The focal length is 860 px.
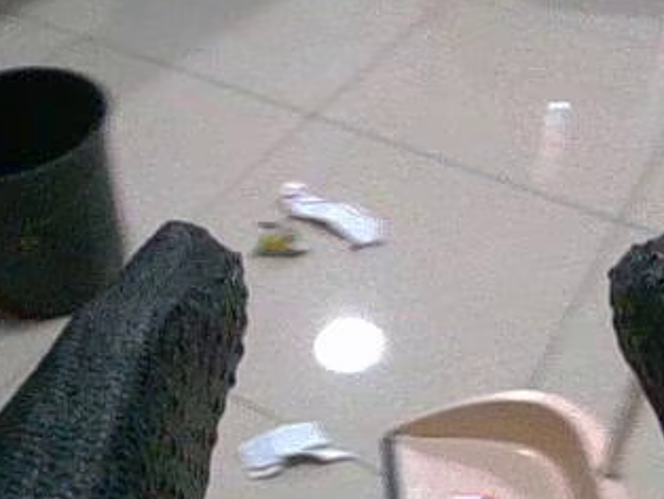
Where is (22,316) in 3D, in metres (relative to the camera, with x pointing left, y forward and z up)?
(0.387, 1.086, -0.083)

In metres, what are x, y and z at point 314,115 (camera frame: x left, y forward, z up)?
(0.029, 1.392, 0.219)

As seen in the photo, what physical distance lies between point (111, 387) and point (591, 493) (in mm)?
835

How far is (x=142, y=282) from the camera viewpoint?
0.292 ft

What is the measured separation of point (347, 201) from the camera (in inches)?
48.41

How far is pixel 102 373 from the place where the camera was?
0.228ft

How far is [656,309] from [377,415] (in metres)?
0.883

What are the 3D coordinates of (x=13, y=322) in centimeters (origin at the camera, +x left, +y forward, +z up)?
(39.4, 107.9, -9.0)

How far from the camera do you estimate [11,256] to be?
3.287 feet

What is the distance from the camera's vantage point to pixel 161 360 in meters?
0.074

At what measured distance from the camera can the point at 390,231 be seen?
3.865 feet

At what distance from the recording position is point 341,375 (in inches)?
39.46

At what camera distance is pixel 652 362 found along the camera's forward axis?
0.098 m

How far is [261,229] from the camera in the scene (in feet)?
3.901

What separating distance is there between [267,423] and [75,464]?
0.914 m
